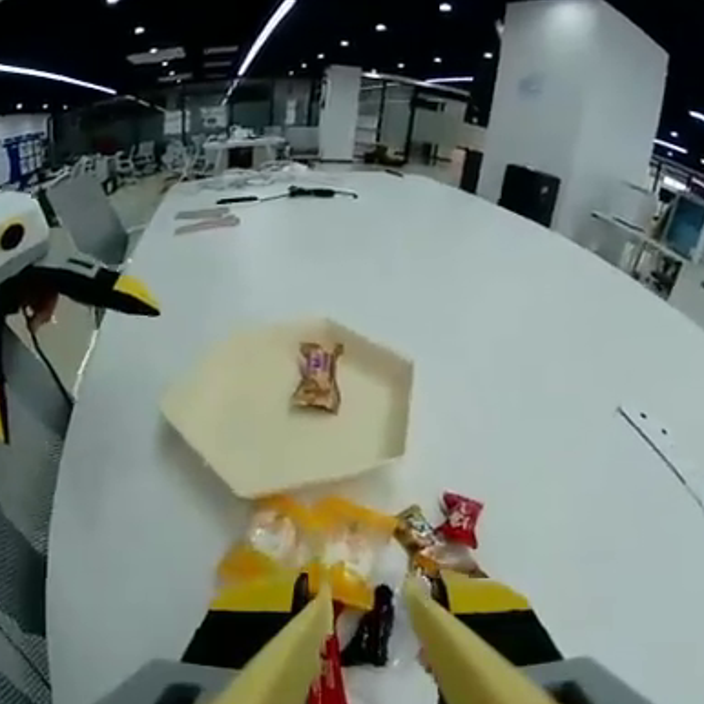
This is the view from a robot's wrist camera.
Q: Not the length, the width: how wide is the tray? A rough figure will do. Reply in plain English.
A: 8 inches, roughly.
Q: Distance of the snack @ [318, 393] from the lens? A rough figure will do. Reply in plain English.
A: Around 13 inches.
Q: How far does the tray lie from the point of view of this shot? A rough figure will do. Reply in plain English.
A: The depth is 12 inches.
